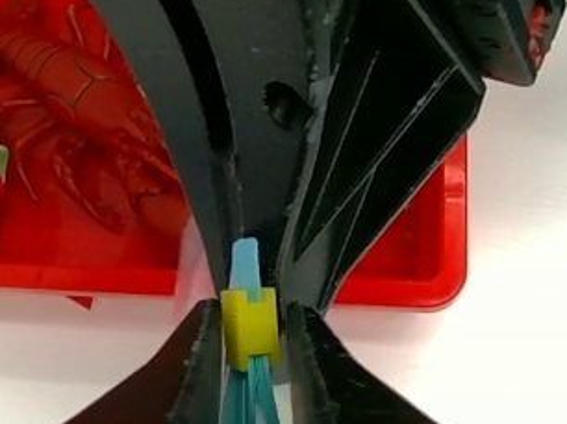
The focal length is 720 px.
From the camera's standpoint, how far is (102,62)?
1.510ft

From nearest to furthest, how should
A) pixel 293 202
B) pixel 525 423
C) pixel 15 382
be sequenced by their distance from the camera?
pixel 293 202 → pixel 525 423 → pixel 15 382

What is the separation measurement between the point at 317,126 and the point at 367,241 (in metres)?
0.057

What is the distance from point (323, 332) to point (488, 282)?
0.322 m

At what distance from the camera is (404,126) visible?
0.142 meters

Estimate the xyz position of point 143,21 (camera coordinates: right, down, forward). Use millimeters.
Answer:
(-22, -30, 113)

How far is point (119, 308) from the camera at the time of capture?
0.449 metres

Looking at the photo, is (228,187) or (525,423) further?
(525,423)

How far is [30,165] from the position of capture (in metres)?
0.479

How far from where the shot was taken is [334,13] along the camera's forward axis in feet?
0.345

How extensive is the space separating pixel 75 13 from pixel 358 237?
394 millimetres

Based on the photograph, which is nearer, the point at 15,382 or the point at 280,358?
the point at 280,358

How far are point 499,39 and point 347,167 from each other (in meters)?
0.036

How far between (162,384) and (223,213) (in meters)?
0.048

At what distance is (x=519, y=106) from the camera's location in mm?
464

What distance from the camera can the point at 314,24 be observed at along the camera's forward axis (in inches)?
3.65

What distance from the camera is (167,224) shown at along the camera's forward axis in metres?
0.434

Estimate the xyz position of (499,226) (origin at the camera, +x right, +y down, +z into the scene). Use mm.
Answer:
(130, 9, 437)

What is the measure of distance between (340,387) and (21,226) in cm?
41.5

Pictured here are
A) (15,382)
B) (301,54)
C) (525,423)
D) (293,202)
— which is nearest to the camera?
(301,54)

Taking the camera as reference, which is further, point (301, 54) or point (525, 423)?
point (525, 423)

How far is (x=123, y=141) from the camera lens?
441 millimetres

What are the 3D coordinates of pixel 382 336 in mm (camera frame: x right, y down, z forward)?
(58, 73, 422)
